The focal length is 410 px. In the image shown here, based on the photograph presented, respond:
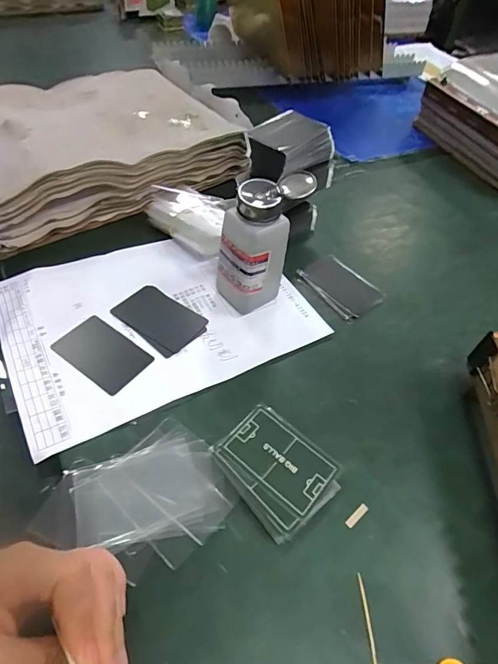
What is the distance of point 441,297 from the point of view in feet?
1.56

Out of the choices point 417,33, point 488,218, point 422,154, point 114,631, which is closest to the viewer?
point 114,631

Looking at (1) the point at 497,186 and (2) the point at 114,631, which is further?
(1) the point at 497,186

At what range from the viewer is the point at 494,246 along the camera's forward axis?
21.86 inches

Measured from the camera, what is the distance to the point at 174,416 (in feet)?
1.15

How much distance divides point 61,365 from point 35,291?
103mm

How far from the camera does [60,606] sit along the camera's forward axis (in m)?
0.19

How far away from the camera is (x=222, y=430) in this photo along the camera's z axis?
1.141 feet

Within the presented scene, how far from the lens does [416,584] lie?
0.29m

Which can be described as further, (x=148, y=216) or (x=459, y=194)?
(x=459, y=194)

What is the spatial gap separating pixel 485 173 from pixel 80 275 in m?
0.64

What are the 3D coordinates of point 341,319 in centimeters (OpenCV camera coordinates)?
(10.0, -1.3, 44.4)

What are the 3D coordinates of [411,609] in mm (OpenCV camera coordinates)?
(112, 191, 281)

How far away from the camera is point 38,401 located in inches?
13.71

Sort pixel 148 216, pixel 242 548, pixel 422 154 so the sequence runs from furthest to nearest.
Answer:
pixel 422 154
pixel 148 216
pixel 242 548

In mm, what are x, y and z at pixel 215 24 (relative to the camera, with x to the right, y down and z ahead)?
(-79, -719, 957)

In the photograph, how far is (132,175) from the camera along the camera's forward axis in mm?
493

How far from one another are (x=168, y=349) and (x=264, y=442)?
131 millimetres

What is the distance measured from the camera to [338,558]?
0.973ft

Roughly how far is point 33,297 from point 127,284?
0.307 feet

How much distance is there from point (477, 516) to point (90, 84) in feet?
2.40

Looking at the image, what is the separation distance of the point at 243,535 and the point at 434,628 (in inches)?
5.48

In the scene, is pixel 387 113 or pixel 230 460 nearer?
pixel 230 460
